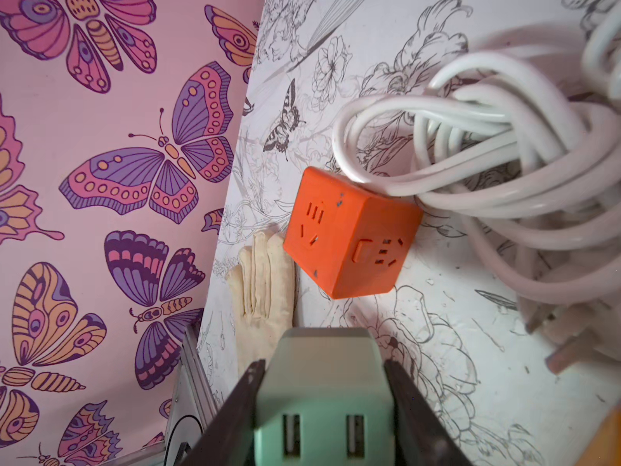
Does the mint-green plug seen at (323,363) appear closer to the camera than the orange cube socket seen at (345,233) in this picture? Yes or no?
yes

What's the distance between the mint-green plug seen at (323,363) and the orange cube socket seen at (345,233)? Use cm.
They're about 7.0 centimeters apart.

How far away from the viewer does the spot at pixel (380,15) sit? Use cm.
The spot at pixel (380,15) sits about 20.8 centimeters away.

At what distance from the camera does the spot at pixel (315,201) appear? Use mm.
That's 162 millimeters.

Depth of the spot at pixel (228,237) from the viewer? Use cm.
It's 42.7 centimeters away.

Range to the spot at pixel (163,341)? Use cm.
The depth is 55.4 centimeters.

